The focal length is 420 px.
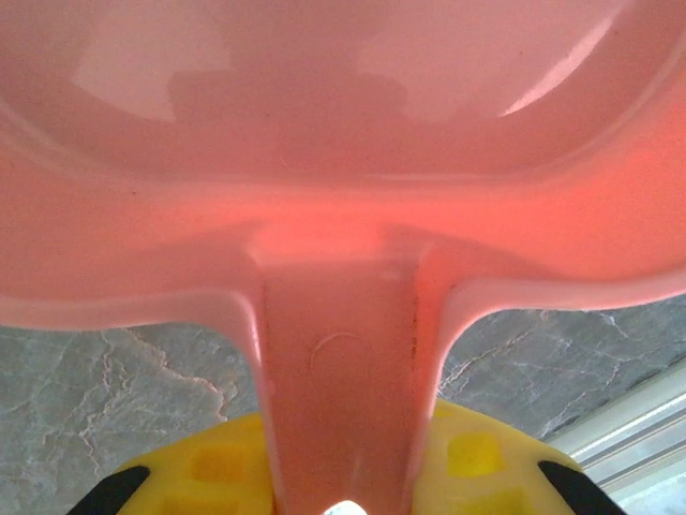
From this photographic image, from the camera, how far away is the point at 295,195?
0.075 metres

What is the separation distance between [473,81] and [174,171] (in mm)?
57

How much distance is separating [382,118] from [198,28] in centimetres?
3.4

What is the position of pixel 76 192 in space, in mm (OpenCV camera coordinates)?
(-44, -11, 71)

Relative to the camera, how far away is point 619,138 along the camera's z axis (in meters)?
0.075

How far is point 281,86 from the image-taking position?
73 mm

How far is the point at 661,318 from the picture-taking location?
13.3 cm

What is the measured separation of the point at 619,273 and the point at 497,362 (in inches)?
3.34

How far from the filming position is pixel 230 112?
7.4 centimetres

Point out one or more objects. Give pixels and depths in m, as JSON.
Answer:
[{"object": "pink dustpan", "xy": [343, 129], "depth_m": 0.076}]

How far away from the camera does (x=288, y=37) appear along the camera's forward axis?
70 millimetres

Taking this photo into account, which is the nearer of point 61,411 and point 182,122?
point 182,122

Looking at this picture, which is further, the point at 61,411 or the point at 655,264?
the point at 61,411

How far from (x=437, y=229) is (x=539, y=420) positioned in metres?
0.131

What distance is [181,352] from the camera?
4.46 inches

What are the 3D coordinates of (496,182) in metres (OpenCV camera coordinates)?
(0.030, -0.014, 0.079)

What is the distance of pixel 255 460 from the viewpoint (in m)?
0.066
